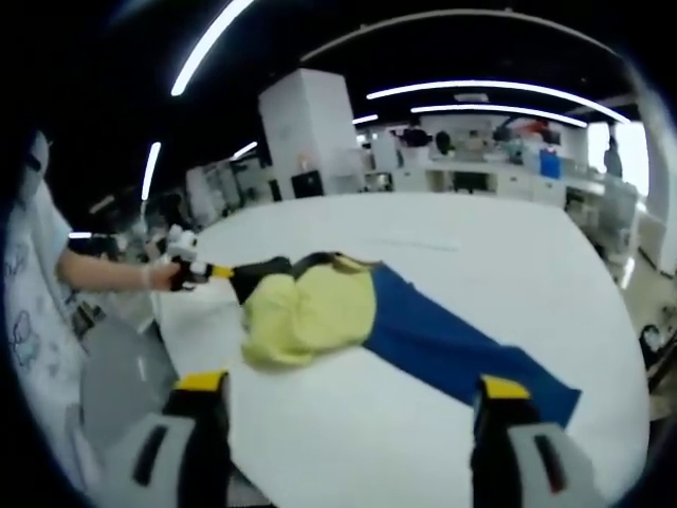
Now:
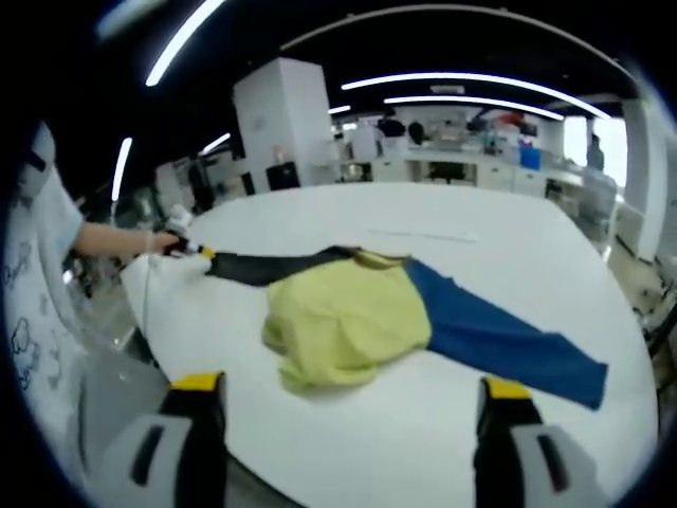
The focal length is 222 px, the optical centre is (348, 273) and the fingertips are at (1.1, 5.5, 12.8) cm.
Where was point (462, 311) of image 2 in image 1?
[411, 315]
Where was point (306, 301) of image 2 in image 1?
[272, 293]
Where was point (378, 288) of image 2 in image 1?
[341, 289]
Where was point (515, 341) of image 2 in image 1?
[465, 350]
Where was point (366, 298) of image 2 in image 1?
[328, 298]
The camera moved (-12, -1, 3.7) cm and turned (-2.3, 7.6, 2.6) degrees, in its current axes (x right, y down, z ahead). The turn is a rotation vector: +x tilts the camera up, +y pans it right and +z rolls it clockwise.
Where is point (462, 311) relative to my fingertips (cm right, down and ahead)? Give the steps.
Same point in image 1: (411, 315)
Lens distortion: too large to triangulate
Depth: about 30.7 cm
Right of the camera: about 17.7 cm
Down from the camera: about 5.8 cm
Offset = (right, down, depth) - fingertips = (17.7, 5.8, 30.7) - (1.1, 5.5, 12.8) = (16.6, 0.3, 17.9) cm
Between the fingers? no
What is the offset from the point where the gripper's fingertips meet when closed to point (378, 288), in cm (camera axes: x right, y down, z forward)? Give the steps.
Same point in image 1: (341, 289)
Lens distortion: small
With the camera's turn undone = (341, 289) rotated by (2.3, -7.6, -2.6) degrees = (312, 281)
Parallax in x = 312 - 378 = -66 px
Pixels from centre = 312 - 348 = -36 px
Depth = (focal length * move right - pixels from centre * move ahead) / parallax = (222 * (-12) - (-36) * 3.7) / (-66) = (-2664 - (-133.2)) / (-66) = -2530.8 / (-66) = 38.3 cm
Right of the camera = (x - centre x) * depth / focal length = (378 - 348) * 38.3 / 222 = 5.2 cm
Down from the camera = (y - centre y) * depth / focal length = (288 - 273) * 38.3 / 222 = 2.6 cm
Offset = (right, down, depth) - fingertips = (5.2, 2.6, 38.3) - (1.1, 5.5, 12.8) = (4.1, -2.9, 25.5) cm
Between the fingers? no
